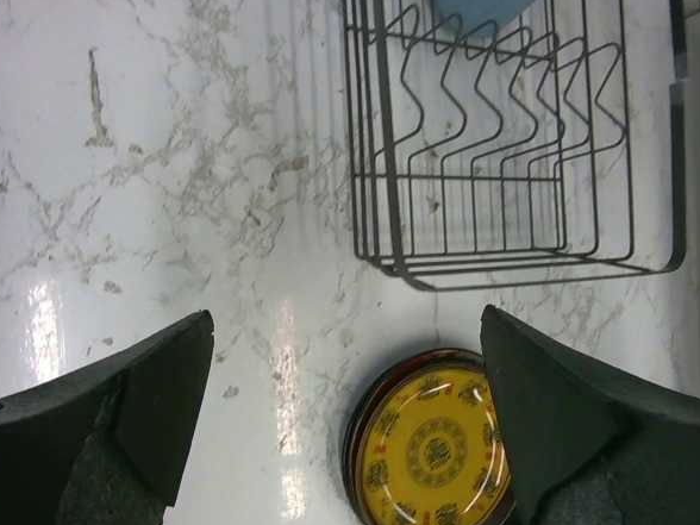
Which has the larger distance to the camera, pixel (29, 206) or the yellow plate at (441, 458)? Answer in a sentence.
Between pixel (29, 206) and the yellow plate at (441, 458), the greater distance from the camera belongs to the yellow plate at (441, 458).
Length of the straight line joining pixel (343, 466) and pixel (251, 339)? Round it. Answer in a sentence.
The distance from pixel (343, 466) to pixel (251, 339) is 4 inches.
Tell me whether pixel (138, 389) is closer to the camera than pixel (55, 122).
Yes
